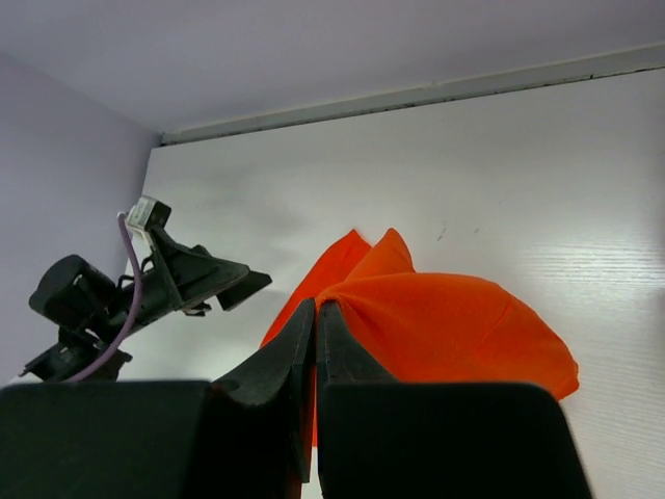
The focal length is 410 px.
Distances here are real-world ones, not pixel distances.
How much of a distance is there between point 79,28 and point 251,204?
355 mm

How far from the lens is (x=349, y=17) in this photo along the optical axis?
496mm

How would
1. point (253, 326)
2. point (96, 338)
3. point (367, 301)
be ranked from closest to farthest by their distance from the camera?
point (367, 301), point (96, 338), point (253, 326)

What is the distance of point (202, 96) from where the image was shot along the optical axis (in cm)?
72.4

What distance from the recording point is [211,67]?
2.097 feet

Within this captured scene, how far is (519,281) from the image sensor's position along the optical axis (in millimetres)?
467

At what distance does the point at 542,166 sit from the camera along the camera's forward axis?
48.1 cm

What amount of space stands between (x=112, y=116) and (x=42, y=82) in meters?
0.127

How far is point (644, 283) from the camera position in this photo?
0.409 meters

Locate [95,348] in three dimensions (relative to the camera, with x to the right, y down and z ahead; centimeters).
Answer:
(-26.7, 10.7, 45.3)

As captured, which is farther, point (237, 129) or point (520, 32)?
point (237, 129)

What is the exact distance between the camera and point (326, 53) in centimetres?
56.8

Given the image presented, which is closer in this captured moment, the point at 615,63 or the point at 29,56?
the point at 615,63

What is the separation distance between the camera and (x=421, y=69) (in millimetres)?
568

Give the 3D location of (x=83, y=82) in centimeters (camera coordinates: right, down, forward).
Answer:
(-45.7, -30.9, 74.0)

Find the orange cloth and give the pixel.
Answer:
(447, 327)

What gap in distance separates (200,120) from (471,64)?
1.711ft

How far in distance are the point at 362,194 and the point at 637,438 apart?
1.363ft
